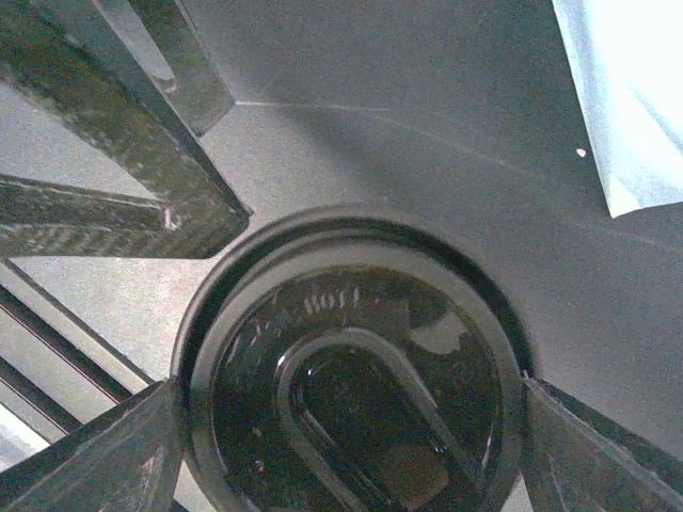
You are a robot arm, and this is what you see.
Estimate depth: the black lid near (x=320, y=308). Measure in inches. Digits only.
3.4
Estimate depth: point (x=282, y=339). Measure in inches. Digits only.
3.5
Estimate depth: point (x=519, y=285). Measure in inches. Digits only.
8.1
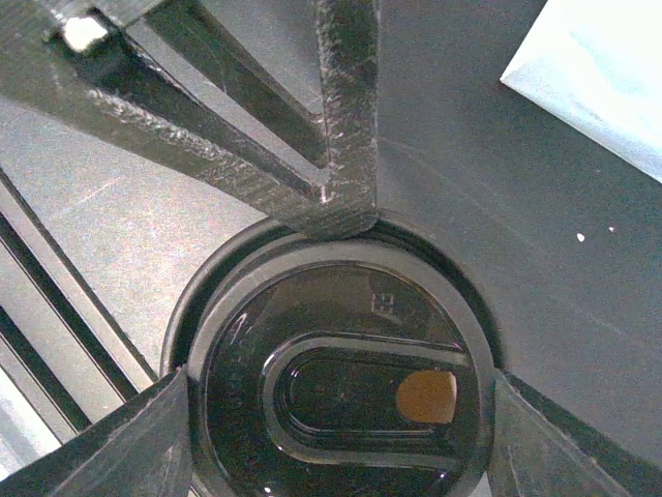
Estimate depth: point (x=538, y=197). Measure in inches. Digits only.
8.4
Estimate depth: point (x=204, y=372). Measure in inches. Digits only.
3.5
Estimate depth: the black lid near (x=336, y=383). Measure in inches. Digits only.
3.6
